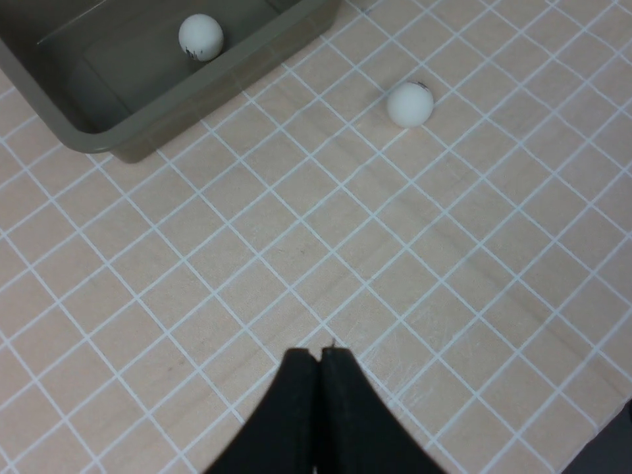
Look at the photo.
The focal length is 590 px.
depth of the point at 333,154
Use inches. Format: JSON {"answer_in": 21}
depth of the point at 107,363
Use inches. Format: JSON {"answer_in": 18}
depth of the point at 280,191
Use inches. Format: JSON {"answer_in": 20}
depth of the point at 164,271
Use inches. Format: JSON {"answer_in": 19}
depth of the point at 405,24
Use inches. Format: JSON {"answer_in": 23}
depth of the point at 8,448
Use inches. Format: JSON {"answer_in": 17}
